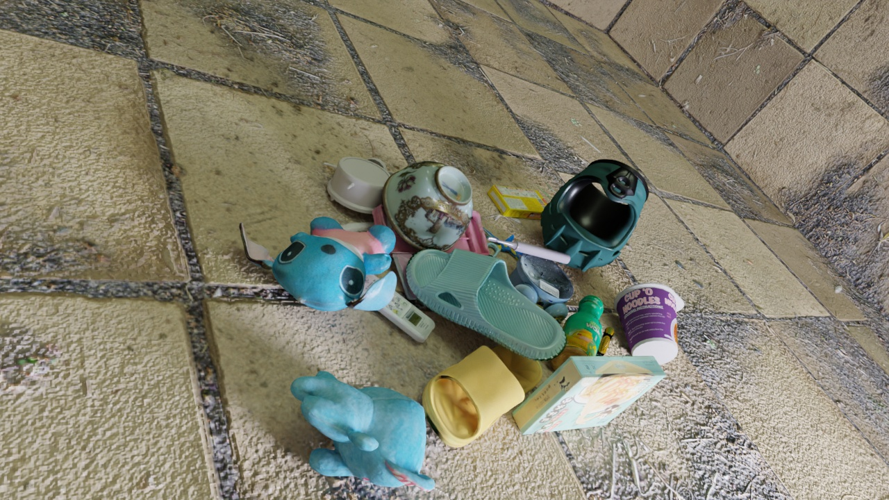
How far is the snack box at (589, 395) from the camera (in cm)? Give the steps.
Edge pixels: (513, 416), (664, 373)
Real size across the view: about 23.0 cm
Size in pixels = sqrt((664 - 513)^2 + (416 - 373)^2) = 157 px
Focal length: about 640 px
Distance = focal length * real size / size in pixels = 640 * 23.0 / 157 = 93.8 cm
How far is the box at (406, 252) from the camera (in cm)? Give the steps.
Edge pixels: (373, 222), (482, 223)
Real size across the view: about 18.5 cm
Size in pixels = sqrt((482 - 373)^2 + (223 - 222)^2) = 109 px
Distance = focal length * real size / size in pixels = 640 * 18.5 / 109 = 108.6 cm
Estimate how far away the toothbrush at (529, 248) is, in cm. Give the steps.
Edge pixels: (488, 238), (570, 260)
Real size across the view: about 15.5 cm
Size in pixels = sqrt((570 - 488)^2 + (260 - 238)^2) = 85 px
Distance = focal length * real size / size in pixels = 640 * 15.5 / 85 = 116.7 cm
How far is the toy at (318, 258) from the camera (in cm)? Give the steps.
Edge pixels: (242, 243), (395, 243)
Real size across the view: about 21.2 cm
Size in pixels = 395 - 242 = 153 px
Distance = focal length * real size / size in pixels = 640 * 21.2 / 153 = 88.7 cm
